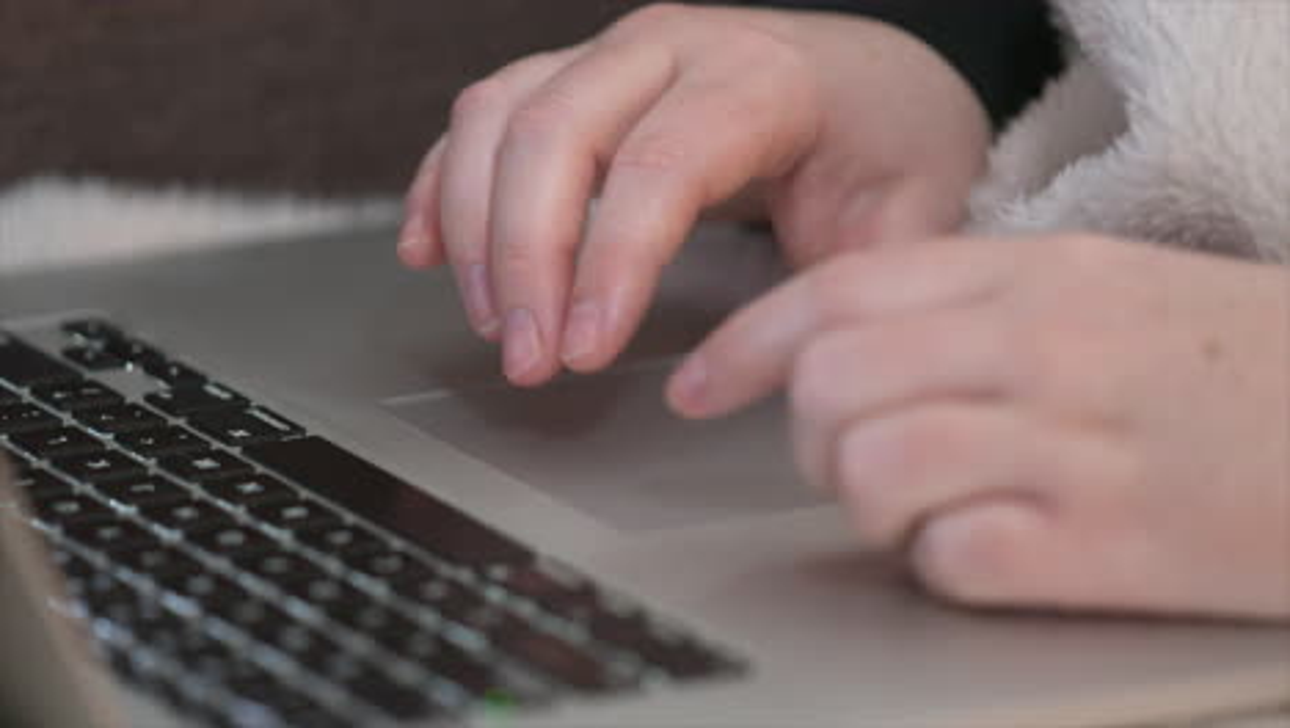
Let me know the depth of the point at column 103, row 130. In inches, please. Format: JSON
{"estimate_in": 45}

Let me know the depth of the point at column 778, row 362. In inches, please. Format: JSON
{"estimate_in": 29}

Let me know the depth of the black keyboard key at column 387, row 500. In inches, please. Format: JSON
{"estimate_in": 31}

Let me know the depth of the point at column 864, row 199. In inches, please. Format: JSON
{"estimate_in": 38}

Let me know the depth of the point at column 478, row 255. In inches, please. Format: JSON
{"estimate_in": 34}

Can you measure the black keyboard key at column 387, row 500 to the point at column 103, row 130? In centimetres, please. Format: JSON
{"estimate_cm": 40}

